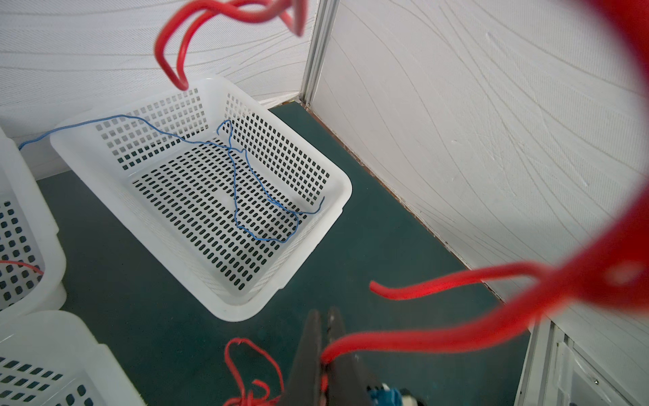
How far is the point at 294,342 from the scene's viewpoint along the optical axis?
12.89 inches

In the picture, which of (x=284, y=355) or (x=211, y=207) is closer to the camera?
(x=284, y=355)

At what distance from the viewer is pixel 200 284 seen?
0.24 metres

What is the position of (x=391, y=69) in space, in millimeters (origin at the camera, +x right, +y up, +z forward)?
(153, 251, 483)

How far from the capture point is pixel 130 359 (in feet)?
0.89

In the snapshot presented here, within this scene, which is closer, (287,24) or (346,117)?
(287,24)

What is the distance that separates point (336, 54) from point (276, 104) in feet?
0.64

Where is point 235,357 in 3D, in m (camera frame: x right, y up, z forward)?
(-0.112, -0.200, 0.300)

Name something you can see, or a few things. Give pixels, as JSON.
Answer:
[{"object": "blue cable", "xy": [237, 175]}]

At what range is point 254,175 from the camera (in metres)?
0.45

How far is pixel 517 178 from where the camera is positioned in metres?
0.40

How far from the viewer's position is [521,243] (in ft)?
1.46

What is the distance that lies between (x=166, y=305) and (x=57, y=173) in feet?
0.91

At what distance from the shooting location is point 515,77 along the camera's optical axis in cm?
35.3

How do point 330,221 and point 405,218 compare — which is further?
point 405,218

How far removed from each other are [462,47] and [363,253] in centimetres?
37.7

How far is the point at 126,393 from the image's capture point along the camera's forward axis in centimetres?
18.4

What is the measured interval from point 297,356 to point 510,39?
47.9 centimetres
